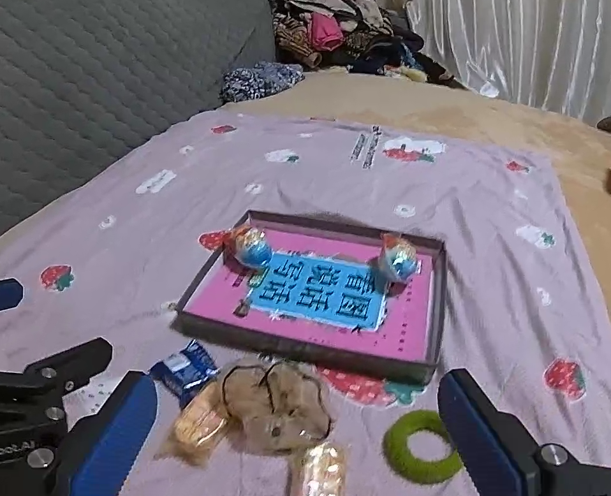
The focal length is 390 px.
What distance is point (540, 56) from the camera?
2.011m

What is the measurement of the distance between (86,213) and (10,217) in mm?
196

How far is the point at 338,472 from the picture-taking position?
27.5 cm

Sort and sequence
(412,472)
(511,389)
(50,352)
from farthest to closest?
1. (50,352)
2. (511,389)
3. (412,472)

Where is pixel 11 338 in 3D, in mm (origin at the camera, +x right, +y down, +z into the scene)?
(-393, 117, 406)

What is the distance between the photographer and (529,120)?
1194 mm

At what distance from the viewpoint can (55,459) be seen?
0.066 metres

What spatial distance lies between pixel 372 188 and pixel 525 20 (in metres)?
2.231

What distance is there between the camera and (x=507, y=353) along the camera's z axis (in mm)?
400

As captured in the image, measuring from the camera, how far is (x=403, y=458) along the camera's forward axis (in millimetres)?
290

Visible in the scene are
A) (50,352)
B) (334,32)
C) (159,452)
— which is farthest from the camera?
(334,32)

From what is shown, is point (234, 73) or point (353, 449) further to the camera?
point (234, 73)

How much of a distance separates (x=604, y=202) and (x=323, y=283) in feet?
2.391

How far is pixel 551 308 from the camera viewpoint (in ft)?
1.485

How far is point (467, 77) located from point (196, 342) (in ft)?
7.632

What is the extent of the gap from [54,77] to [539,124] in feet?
4.876

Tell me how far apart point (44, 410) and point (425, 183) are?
715mm

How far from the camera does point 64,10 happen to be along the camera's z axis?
2.191 ft

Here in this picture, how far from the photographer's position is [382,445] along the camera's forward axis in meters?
0.319

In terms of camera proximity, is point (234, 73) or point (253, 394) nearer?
point (253, 394)

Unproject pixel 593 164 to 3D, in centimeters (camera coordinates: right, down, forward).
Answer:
(85.7, -26.1, 91.9)

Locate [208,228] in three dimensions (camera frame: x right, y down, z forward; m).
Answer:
(-0.156, -0.032, 0.616)

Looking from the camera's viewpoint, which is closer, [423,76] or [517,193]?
[517,193]
